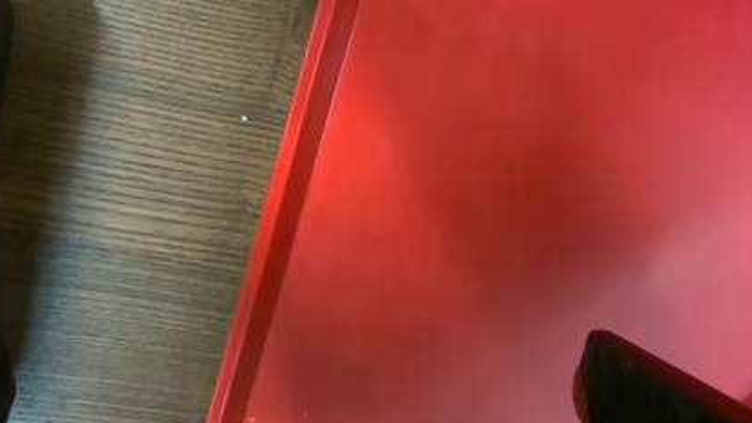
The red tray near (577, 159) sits 161 mm from the gripper's fingertips.
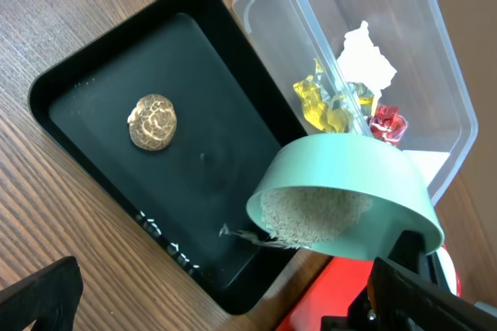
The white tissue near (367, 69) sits 351 mm from the gripper's fingertips.
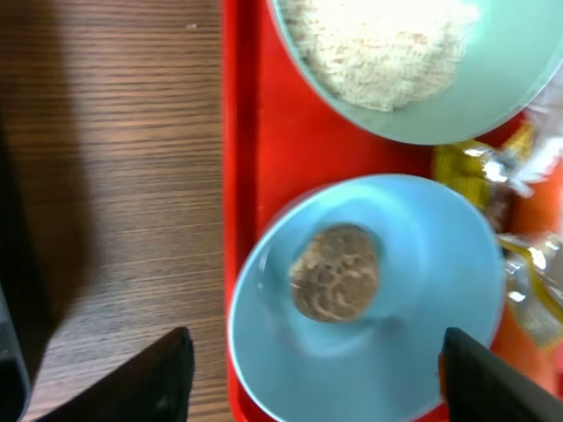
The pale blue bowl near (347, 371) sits 108 mm from the gripper's fingertips.
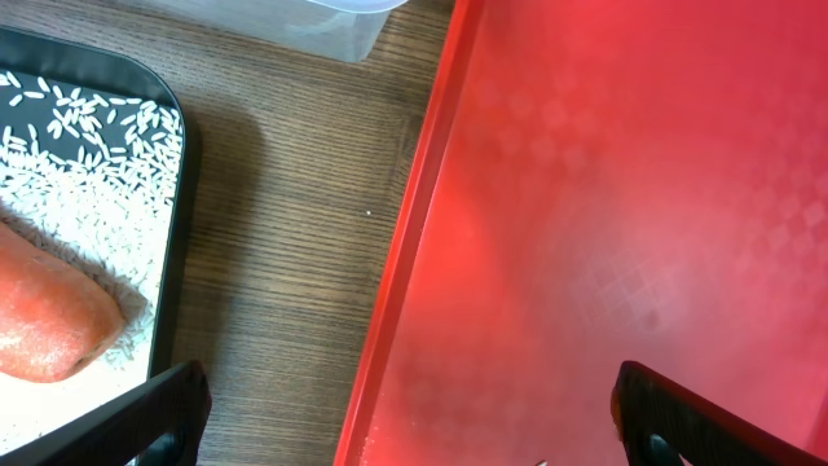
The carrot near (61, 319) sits 135 mm from the gripper's fingertips.
